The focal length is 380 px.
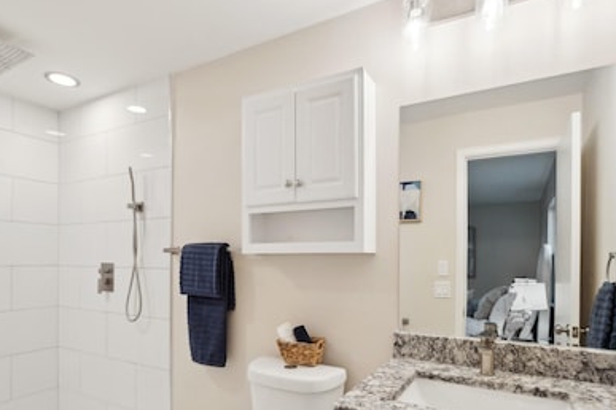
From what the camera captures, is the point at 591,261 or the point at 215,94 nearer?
the point at 591,261

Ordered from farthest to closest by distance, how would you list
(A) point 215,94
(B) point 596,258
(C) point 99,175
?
1. (C) point 99,175
2. (A) point 215,94
3. (B) point 596,258

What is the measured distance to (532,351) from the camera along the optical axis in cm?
118

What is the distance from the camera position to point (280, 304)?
5.49ft

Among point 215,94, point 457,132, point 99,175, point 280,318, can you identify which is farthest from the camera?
point 99,175

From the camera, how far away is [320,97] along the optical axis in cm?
151

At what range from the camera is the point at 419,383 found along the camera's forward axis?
1.21 meters

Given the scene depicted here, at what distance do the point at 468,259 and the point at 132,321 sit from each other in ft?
6.00

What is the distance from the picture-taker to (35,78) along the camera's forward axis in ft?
7.34

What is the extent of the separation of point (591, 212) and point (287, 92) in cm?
113

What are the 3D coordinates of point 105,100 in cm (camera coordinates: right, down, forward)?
(-122, -61, 245)

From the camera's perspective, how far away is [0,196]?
233 centimetres

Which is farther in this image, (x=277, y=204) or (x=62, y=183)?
(x=62, y=183)

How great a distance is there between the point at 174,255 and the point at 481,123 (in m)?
1.57

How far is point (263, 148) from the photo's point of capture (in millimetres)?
1614

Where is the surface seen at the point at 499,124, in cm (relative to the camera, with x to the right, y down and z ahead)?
(65, -26, 135)

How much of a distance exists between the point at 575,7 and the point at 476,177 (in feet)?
1.79

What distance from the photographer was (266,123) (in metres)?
1.62

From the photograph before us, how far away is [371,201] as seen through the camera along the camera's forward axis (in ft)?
4.82

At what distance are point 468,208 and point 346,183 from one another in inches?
17.4

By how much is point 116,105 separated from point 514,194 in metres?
2.20

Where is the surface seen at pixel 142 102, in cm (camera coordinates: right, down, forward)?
(-93, -56, 228)

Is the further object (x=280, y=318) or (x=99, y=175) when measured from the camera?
(x=99, y=175)
